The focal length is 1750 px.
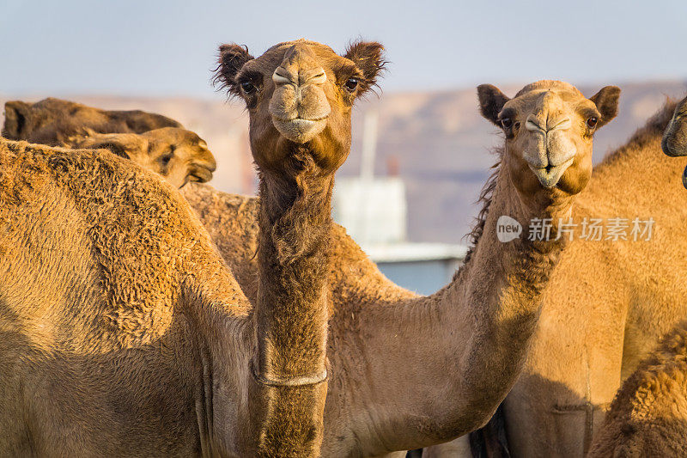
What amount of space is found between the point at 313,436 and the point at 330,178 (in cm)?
119

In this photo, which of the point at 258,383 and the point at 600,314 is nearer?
the point at 258,383

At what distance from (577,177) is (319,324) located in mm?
1435

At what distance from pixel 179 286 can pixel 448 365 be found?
130 centimetres

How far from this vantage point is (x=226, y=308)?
754 centimetres

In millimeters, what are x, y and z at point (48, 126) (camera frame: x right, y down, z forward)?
(-2071, -717, 12312)

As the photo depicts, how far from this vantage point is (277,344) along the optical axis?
6.25m

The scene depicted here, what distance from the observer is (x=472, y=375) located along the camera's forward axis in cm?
768

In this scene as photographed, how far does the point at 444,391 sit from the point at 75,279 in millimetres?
1742

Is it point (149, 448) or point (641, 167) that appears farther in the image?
point (641, 167)

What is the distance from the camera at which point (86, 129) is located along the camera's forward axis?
1160 cm

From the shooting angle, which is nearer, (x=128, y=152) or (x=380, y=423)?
(x=380, y=423)

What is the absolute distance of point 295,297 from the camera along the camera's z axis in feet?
20.0

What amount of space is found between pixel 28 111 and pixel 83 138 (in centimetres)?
160

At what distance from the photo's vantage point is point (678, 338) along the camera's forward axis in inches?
263

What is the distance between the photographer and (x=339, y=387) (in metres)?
8.84

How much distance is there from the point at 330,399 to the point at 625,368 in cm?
237

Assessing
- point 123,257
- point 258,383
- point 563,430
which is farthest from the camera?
point 563,430

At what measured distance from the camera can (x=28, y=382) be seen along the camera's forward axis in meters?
7.48

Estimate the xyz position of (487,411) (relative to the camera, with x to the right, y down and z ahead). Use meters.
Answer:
(0.64, 0.81, 7.81)

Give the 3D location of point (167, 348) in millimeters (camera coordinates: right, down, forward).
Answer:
(-759, 516, 7578)

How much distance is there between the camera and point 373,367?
880 centimetres

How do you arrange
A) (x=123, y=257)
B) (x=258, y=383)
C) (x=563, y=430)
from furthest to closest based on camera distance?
(x=563, y=430) > (x=123, y=257) > (x=258, y=383)
